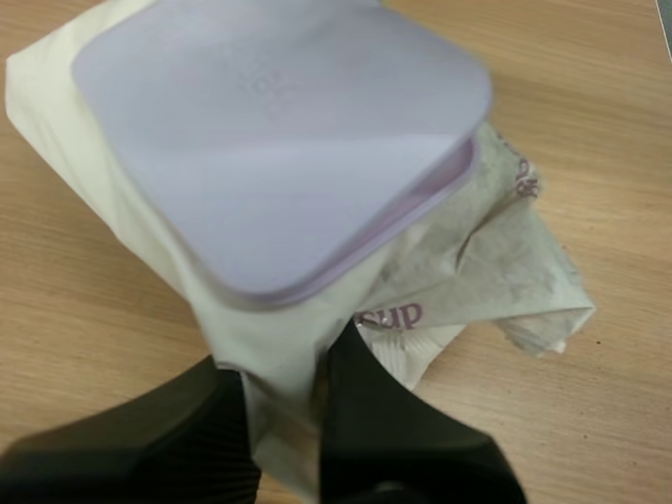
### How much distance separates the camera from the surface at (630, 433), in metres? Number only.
0.160

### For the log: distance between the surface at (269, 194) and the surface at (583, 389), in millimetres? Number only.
152

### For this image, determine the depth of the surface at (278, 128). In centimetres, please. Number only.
9.9

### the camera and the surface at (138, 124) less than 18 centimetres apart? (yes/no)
Yes.

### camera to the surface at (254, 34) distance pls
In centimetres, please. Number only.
11.4

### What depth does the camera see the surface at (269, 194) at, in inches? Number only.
3.6

